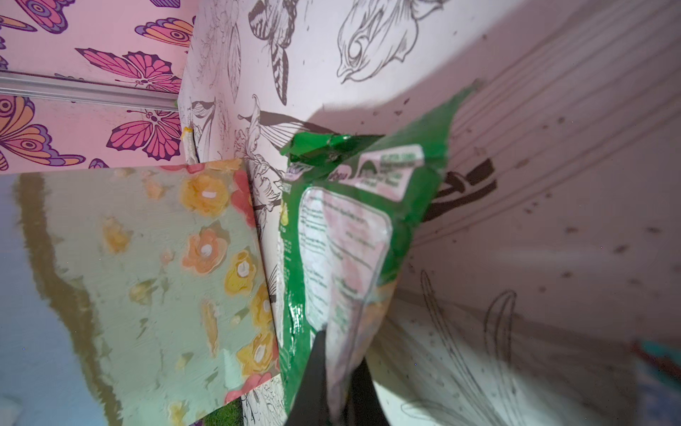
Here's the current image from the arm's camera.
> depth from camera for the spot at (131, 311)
6.3 inches or so.
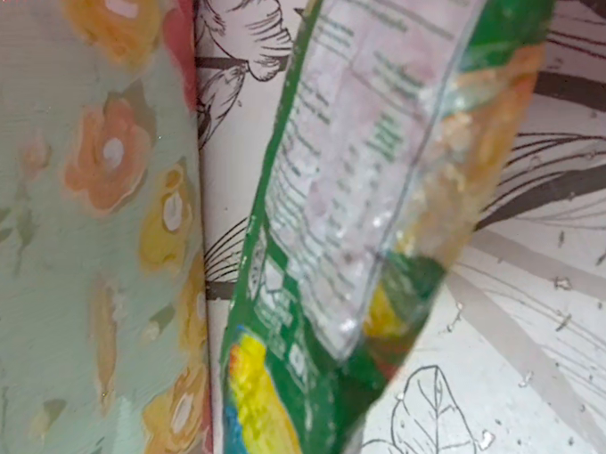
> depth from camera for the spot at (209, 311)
10.2 inches or so.
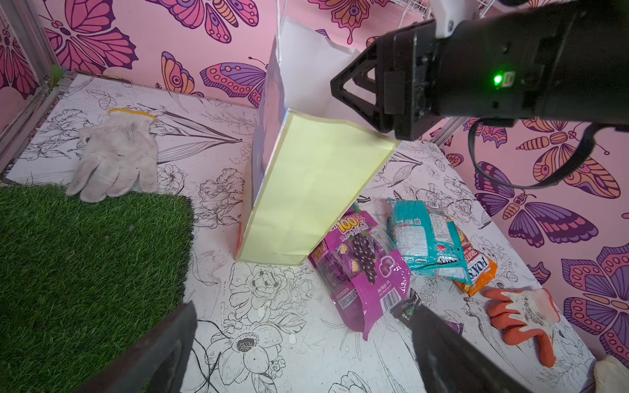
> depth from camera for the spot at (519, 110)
5.0 inches or so.
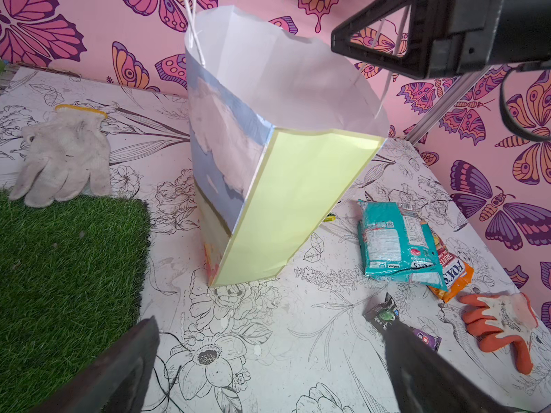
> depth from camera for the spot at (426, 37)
6.2 inches or so.
